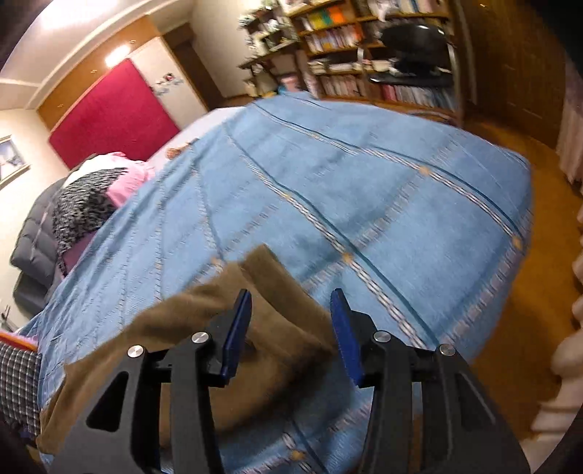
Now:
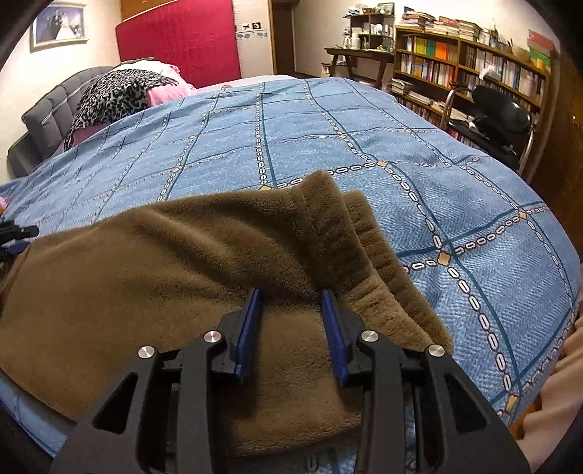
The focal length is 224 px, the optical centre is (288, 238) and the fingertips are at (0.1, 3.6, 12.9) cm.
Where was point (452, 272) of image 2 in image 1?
[355, 268]
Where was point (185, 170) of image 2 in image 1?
[165, 263]
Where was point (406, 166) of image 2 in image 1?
[307, 186]
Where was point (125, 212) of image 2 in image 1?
[140, 319]
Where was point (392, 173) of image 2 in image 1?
[295, 201]
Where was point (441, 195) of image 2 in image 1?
[336, 200]
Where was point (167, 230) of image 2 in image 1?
[166, 321]
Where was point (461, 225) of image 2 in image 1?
[358, 218]
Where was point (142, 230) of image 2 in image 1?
[154, 326]
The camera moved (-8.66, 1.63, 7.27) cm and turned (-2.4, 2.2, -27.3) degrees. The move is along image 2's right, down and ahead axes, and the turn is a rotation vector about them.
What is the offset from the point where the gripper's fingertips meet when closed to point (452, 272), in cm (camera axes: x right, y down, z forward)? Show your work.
In image 1: (355, 268)
Lens distortion: too large to triangulate
Estimated depth ≈ 13.6 cm
Right of the camera ≈ 12.4 cm
Down from the camera ≈ 2.6 cm
From the fingertips = (right, down, depth) − fingertips = (12.4, 2.6, 13.6) − (0.1, 3.6, 12.9) = (12.3, -1.0, 0.7) cm
If I closed now, would that point be between the fingertips? no
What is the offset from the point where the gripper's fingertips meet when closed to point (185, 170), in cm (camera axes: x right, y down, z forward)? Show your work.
In image 1: (165, 263)
Lens distortion: too large to triangulate
Estimated depth ≈ 28.4 cm
Right of the camera ≈ -14.7 cm
Down from the camera ≈ -9.8 cm
From the fingertips = (right, down, depth) − fingertips = (-14.7, -9.8, 28.4) − (0.1, 3.6, 12.9) = (-14.8, -13.4, 15.5) cm
If I closed now, would that point be between the fingertips? no
